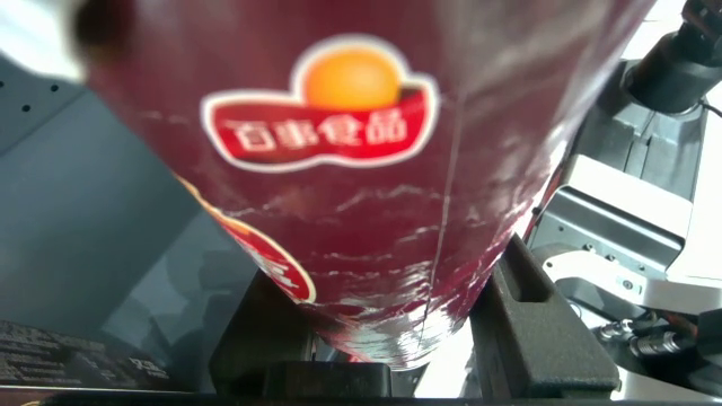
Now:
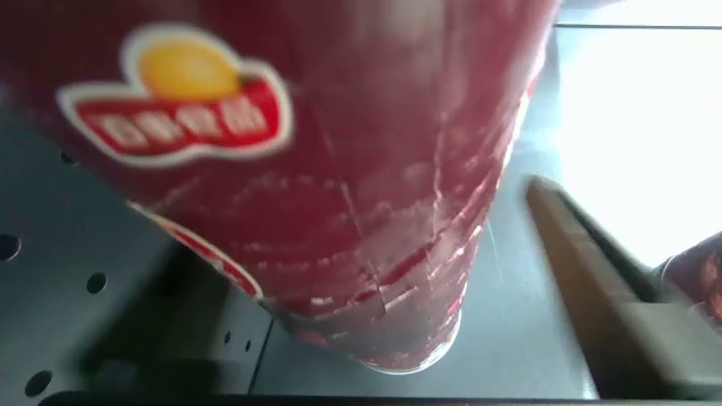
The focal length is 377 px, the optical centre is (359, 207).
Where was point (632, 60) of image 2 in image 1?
out of view
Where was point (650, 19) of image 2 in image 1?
out of view
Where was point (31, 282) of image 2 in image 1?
out of view
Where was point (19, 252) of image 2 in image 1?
out of view
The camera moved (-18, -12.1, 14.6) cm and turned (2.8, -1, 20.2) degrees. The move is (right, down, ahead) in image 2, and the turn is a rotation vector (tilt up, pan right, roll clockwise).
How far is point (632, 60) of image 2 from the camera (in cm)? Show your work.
In image 1: out of view, so can't triangulate
Estimated depth ≈ 27.2 cm
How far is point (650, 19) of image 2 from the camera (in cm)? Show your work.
In image 1: out of view, so can't triangulate
Estimated depth ≈ 29.2 cm
